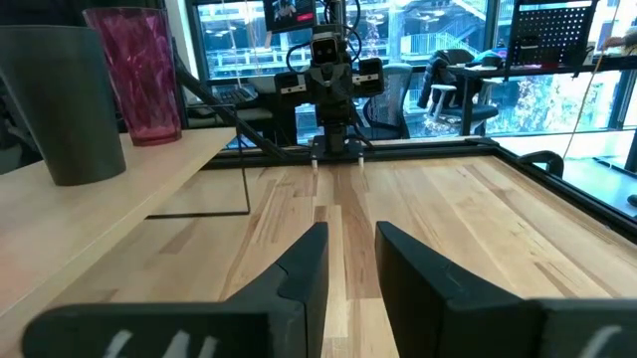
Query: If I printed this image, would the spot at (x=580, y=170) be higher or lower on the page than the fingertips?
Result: higher
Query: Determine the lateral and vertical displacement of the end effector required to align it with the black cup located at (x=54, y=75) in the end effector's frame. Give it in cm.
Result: left 22.2; up 4.5
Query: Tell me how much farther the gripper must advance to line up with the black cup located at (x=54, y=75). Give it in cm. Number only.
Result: 16.6
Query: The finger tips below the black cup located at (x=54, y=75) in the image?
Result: yes
